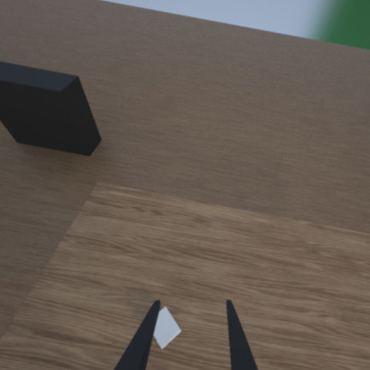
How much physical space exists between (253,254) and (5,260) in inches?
50.30

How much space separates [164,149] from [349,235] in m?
1.40

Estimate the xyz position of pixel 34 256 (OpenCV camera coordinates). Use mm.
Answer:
(-737, 359, 1185)

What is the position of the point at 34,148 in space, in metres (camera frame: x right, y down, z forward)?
(-1.028, -0.255, 1.664)

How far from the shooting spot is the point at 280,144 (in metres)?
1.76

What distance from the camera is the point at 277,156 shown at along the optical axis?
65.52 inches

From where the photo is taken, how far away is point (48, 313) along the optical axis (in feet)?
1.19

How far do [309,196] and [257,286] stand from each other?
4.225 ft

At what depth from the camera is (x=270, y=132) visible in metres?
1.86

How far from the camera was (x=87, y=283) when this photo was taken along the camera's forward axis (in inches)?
15.26

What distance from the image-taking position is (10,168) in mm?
1547

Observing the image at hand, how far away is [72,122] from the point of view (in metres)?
1.40

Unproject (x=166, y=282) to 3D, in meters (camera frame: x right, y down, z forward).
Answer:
(-0.030, 0.171, 0.385)

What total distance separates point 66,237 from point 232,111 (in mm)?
1907

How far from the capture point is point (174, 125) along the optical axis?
1.88m

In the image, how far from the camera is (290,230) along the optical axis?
446 millimetres
